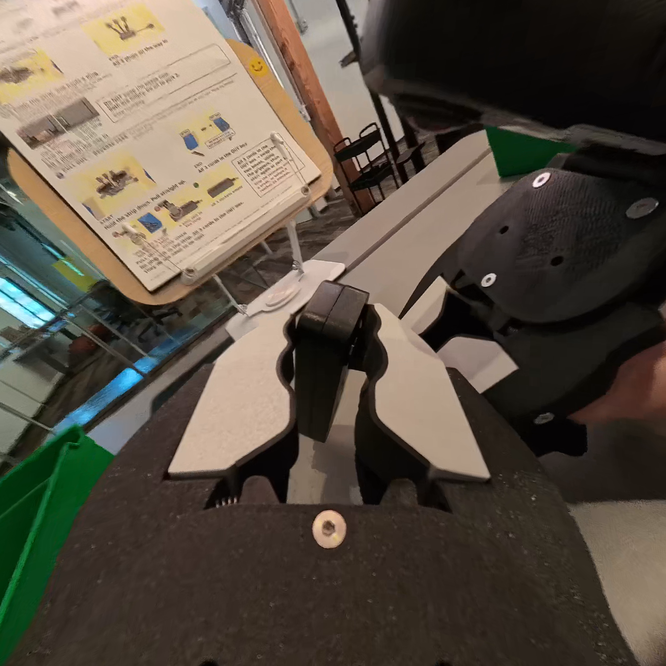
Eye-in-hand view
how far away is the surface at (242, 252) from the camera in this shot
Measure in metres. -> 0.381 metres or so.
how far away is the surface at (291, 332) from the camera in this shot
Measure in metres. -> 0.121 metres or so.
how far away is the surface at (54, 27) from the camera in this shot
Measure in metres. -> 0.329 metres or so.
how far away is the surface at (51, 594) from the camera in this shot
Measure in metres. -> 0.045 metres or so.
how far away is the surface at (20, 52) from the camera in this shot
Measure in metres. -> 0.317 metres or so.
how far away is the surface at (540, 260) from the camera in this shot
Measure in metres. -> 0.095 metres or so.
